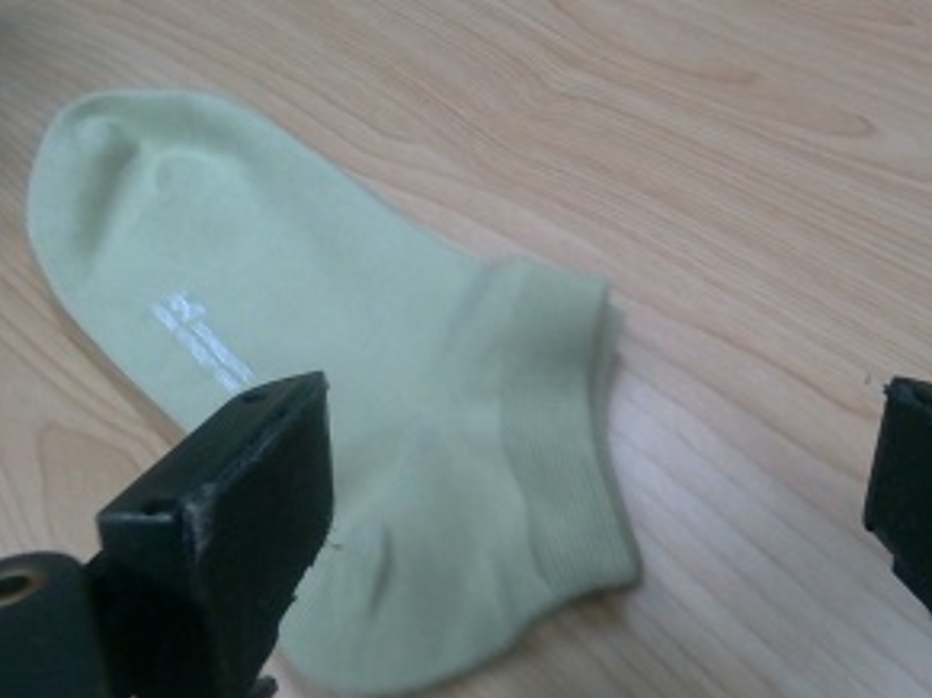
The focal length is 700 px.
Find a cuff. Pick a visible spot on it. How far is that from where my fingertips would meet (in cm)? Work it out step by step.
Where the fingertips would meet: pixel (585, 437), depth ≈ 11.2 cm
Cuff: pixel (526, 465), depth ≈ 14.4 cm
Ahead = object depth - fingertip depth = 14.4 - 11.2 = 3.2 cm
Right of the fingertips ≈ -0.9 cm
Down from the fingertips ≈ 0.8 cm
Straight-line distance = √(ahead² + right² + down²) = √(3.2² + (-0.9)² + 0.8²) = 3.4 cm
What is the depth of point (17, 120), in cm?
24.0
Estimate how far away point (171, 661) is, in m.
0.07
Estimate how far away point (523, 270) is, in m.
0.15
